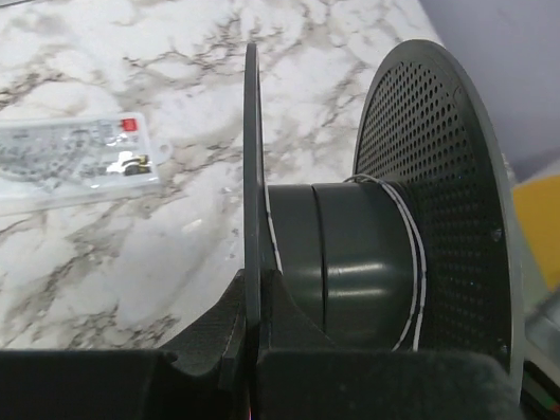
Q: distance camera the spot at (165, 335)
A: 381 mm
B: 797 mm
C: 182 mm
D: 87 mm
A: A
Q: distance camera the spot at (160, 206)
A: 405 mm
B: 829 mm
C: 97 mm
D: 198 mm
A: A
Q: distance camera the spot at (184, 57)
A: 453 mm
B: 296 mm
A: A
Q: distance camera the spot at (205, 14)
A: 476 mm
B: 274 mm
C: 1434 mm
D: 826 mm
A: A
